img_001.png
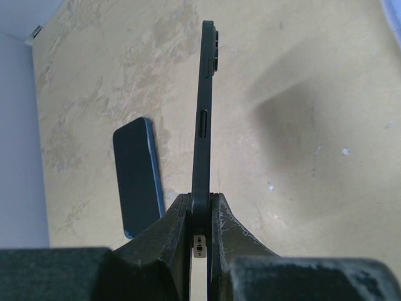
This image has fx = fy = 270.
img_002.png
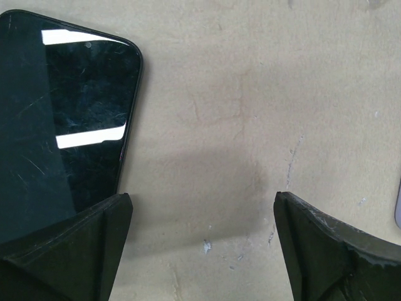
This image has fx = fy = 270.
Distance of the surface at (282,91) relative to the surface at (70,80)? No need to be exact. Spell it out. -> twelve centimetres
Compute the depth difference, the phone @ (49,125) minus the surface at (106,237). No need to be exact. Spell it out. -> three centimetres
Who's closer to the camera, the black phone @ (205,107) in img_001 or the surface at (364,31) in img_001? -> the black phone @ (205,107) in img_001
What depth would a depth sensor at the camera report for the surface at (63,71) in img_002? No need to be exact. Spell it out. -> fourteen centimetres
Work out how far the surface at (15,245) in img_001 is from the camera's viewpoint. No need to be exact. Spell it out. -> forty-six centimetres
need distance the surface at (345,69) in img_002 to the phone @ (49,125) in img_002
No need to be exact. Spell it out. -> seventeen centimetres
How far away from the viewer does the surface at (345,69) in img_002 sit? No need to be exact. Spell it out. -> sixteen centimetres
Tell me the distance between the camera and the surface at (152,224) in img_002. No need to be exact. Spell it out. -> sixteen centimetres
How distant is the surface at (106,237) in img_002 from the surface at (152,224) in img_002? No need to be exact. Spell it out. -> four centimetres
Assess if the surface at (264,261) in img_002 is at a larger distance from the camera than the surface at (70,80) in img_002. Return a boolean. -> true
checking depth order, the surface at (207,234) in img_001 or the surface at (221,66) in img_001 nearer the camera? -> the surface at (207,234) in img_001
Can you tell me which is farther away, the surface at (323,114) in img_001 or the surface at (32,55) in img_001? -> the surface at (32,55) in img_001
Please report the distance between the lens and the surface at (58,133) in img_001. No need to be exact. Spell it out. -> forty-nine centimetres
